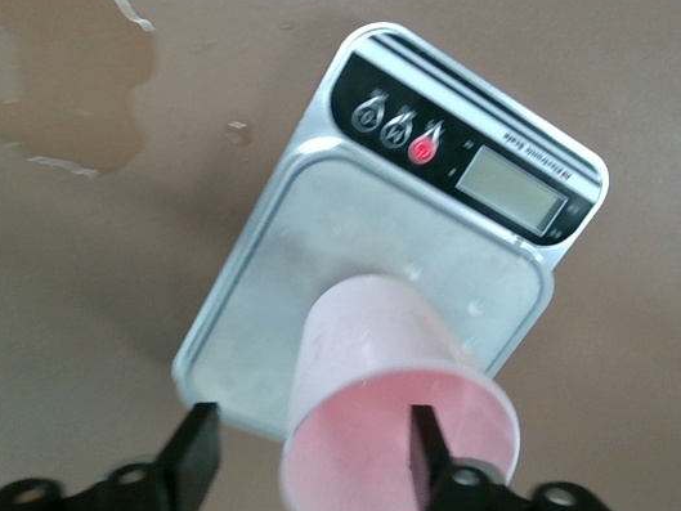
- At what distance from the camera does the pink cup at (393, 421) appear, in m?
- 0.20 m.
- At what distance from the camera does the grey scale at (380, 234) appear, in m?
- 0.23 m.
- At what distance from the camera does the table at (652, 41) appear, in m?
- 0.23 m.
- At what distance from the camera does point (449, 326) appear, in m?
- 0.25 m.
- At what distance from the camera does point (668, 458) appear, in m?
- 0.35 m.
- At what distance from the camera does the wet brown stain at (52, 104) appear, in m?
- 0.22 m.
